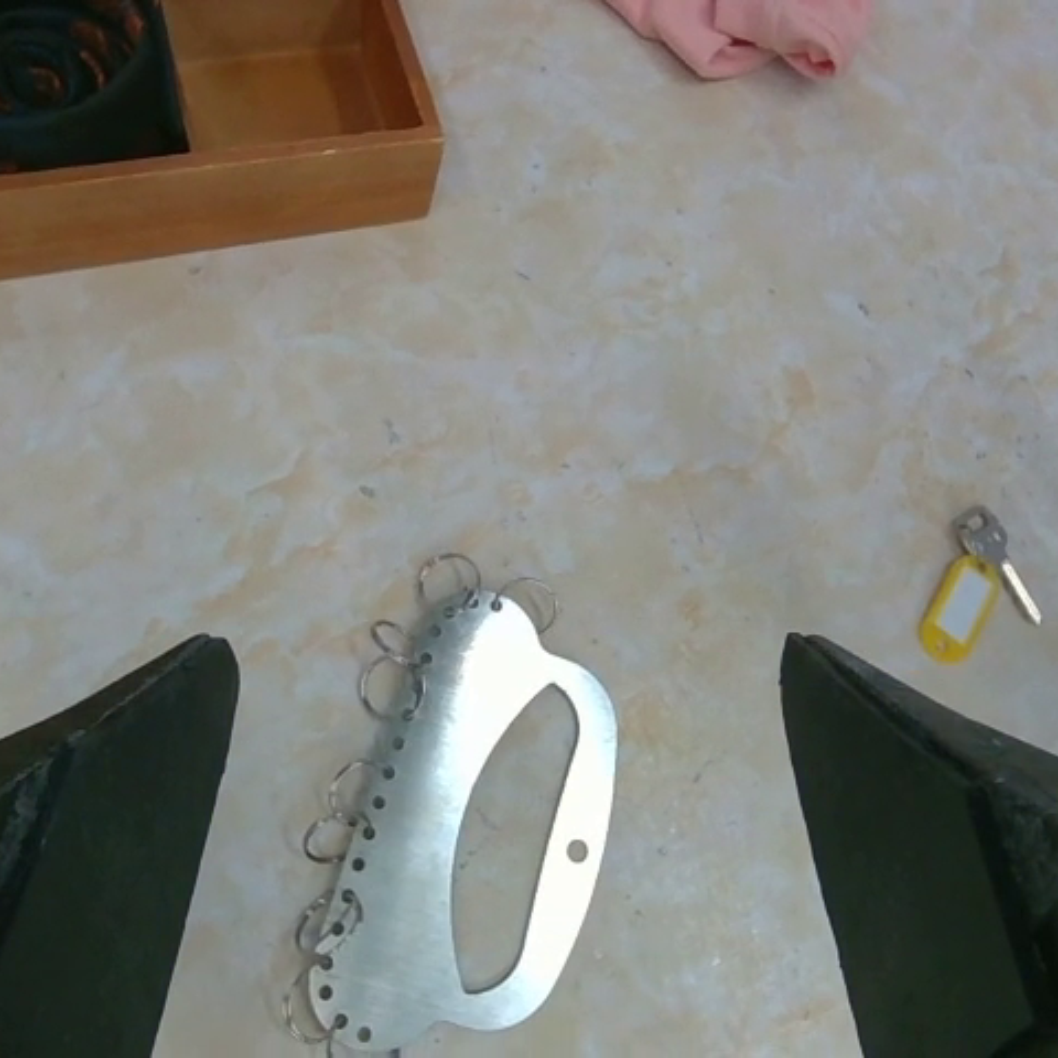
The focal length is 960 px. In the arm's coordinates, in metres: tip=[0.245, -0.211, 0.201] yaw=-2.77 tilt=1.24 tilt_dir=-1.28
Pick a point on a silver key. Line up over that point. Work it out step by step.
Silver key: at (981, 530)
Where the gripper would land: (389, 779)
Error right in the image ~ 0.245 m
Error up in the image ~ 0.106 m
Image right, in the arm's axes = (cos(yaw), sin(yaw)) = (cos(-2.77), sin(-2.77)) = (-0.932, -0.363)
Image up, in the arm's axes = (-sin(yaw), cos(yaw)) = (0.363, -0.932)
Move = error right * image right + error up * image up = 0.245 * (-0.932, -0.363) + 0.106 * (0.363, -0.932) = (-0.190, -0.188) m
New position = tip + move = (0.245, -0.211) + (-0.190, -0.188) = (0.055, -0.399) m
Distance to move = sqrt((-0.190)**2 + (-0.188)**2) = 0.267 m
Lined up to begin with (within 0.02 m)? 0.267 >= 0.02, so no
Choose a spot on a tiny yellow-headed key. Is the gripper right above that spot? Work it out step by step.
Tiny yellow-headed key: at (968, 589)
Where the gripper would land: (389, 779)
Error right in the image ~ 0.233 m
Error up in the image ~ 0.079 m
Image right, in the arm's axes = (cos(yaw), sin(yaw)) = (cos(-2.77), sin(-2.77)) = (-0.932, -0.363)
Image up, in the arm's axes = (-sin(yaw), cos(yaw)) = (0.363, -0.932)
Move = error right * image right + error up * image up = 0.233 * (-0.932, -0.363) + 0.079 * (0.363, -0.932) = (-0.188, -0.158) m
New position = tip + move = (0.245, -0.211) + (-0.188, -0.158) = (0.057, -0.369) m
Distance to move = sqrt((-0.188)**2 + (-0.158)**2) = 0.246 m
Lined up (within 0.02 m)? 0.246 >= 0.02, so no
